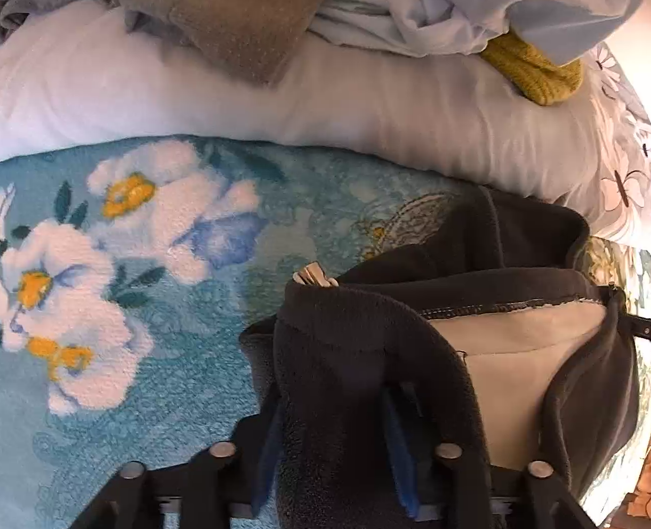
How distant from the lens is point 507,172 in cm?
19.3

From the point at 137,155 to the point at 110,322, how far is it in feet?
0.282

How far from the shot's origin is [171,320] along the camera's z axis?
133 mm

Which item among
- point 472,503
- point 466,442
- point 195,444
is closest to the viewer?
point 472,503

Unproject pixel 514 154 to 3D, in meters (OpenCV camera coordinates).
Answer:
(0.135, -0.084, 0.187)

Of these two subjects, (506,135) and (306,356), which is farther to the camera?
(506,135)

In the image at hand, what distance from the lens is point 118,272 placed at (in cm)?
12.7

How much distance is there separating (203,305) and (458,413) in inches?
4.63

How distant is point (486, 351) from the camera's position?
5.28 inches

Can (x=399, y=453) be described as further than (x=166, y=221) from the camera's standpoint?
No

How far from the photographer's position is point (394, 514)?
8.1 centimetres

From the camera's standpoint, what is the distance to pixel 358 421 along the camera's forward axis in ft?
0.325

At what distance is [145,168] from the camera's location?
0.446 ft

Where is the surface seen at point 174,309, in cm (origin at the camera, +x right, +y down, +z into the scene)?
(-7.2, 2.0, 13.4)

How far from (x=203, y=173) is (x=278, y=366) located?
10.2 centimetres

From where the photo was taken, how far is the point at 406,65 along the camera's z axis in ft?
0.507

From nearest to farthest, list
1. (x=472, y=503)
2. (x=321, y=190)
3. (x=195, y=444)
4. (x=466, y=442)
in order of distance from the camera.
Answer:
1. (x=472, y=503)
2. (x=466, y=442)
3. (x=195, y=444)
4. (x=321, y=190)

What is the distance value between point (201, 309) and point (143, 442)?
77 mm

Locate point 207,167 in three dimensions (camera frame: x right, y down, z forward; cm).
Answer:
(-6.0, -5.1, 14.7)

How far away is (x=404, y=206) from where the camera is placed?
0.597ft

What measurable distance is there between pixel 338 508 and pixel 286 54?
20.2 cm

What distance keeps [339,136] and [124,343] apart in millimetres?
156

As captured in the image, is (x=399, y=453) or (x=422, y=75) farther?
(x=422, y=75)
